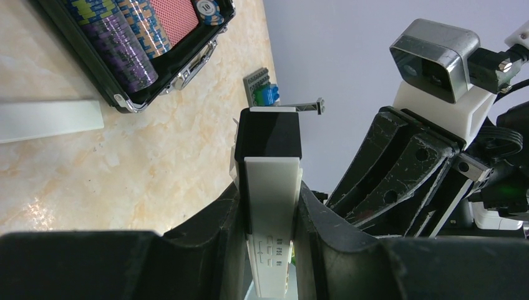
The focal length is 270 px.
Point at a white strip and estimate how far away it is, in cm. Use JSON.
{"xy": [32, 120], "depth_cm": 21.2}
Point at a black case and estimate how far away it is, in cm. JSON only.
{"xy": [179, 65], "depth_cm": 32.0}
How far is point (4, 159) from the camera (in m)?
0.20
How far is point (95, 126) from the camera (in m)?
0.26
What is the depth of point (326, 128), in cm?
85.3
